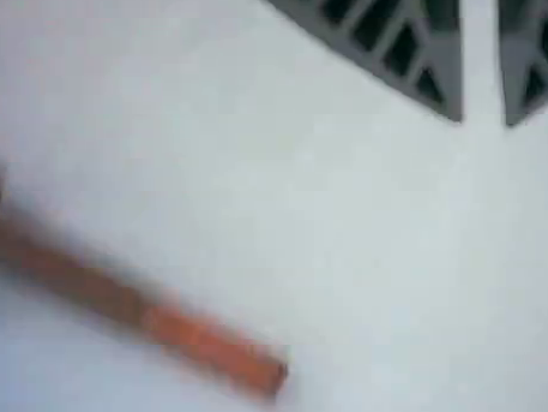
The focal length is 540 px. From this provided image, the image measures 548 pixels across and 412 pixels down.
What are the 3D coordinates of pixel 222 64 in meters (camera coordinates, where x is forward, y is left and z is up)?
(0.244, 0.022, 0.062)

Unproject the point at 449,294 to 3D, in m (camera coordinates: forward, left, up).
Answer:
(0.230, -0.076, -0.039)

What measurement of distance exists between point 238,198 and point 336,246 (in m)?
0.048

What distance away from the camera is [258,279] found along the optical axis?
23.5 cm

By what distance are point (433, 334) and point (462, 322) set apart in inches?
0.54

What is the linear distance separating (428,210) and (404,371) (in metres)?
0.071

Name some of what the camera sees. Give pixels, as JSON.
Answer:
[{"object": "bolt", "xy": [112, 303]}]

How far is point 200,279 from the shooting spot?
0.777ft

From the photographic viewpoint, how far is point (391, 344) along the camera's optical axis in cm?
22.9

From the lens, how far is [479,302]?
0.229 metres

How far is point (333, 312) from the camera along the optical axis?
23.2 cm

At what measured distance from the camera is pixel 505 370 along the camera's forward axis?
0.225 meters

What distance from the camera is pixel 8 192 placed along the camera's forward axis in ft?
0.796

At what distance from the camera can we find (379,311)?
0.231 m

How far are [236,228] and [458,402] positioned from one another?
0.399 ft
